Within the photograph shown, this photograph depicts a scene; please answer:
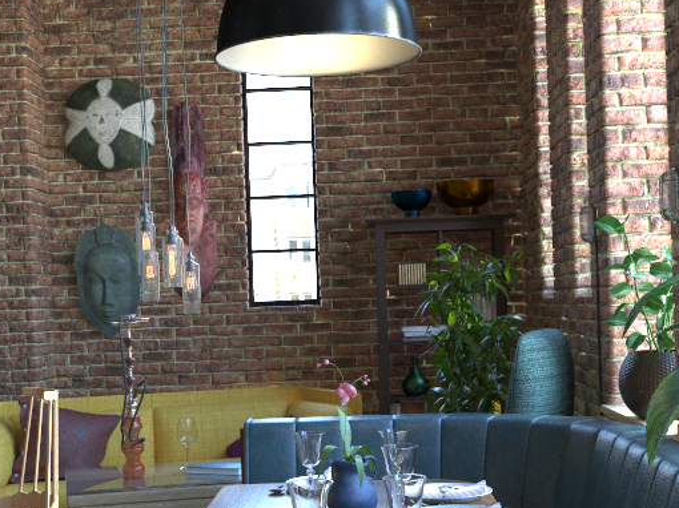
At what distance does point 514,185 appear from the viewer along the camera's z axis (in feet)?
21.8

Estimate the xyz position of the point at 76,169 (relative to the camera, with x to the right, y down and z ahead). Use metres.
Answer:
(-1.51, -0.48, 6.71)

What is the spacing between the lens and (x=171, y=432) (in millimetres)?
6241

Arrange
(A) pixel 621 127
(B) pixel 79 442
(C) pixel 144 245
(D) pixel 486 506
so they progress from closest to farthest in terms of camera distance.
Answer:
(D) pixel 486 506 → (A) pixel 621 127 → (C) pixel 144 245 → (B) pixel 79 442

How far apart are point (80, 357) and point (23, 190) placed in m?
1.01

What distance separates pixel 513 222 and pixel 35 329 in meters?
2.71

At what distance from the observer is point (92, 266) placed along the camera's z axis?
6581 mm

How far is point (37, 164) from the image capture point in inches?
256

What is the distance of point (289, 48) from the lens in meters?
3.25

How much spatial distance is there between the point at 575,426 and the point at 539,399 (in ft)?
1.91

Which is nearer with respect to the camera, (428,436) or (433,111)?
(428,436)

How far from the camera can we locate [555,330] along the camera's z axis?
4662 millimetres

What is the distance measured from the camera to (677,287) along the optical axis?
11.0 feet

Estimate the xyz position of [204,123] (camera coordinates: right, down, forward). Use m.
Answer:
(-0.77, -0.74, 6.71)

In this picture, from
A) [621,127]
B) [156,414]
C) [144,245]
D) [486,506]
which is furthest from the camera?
[156,414]

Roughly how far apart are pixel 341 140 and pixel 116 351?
1759 mm

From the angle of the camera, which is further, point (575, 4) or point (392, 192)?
point (392, 192)

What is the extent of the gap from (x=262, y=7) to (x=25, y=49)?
12.9ft

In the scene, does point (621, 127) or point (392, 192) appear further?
point (392, 192)

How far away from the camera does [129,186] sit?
6.70 m

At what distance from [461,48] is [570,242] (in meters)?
2.00

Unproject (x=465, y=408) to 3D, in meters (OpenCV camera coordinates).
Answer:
(0.58, 0.72, 5.41)

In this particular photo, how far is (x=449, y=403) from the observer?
5.31 m
